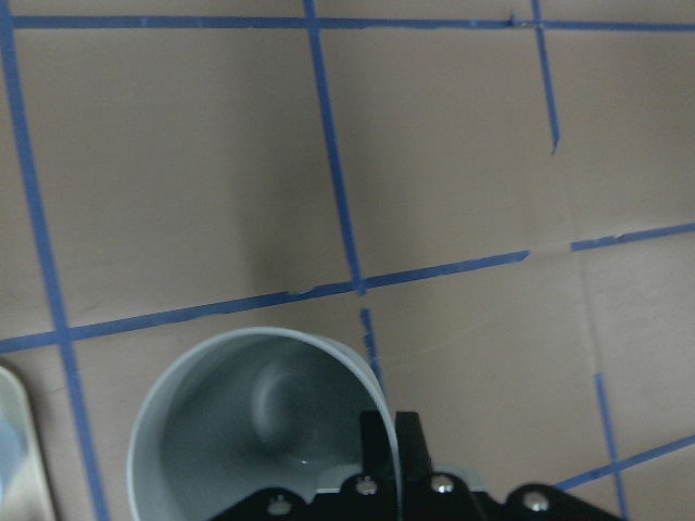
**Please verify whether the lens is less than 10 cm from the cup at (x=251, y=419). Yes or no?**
no

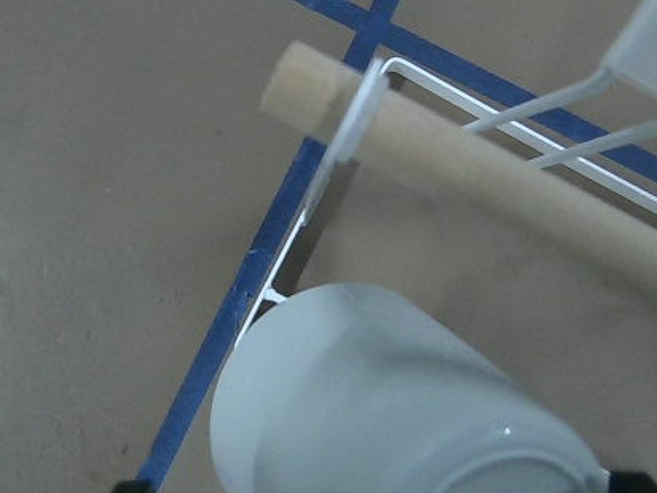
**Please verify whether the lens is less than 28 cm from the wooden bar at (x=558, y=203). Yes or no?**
yes

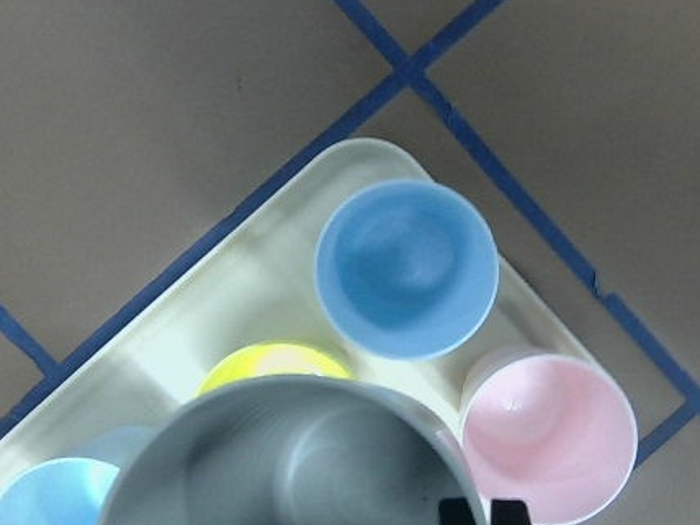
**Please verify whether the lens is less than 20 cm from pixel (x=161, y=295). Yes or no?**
no

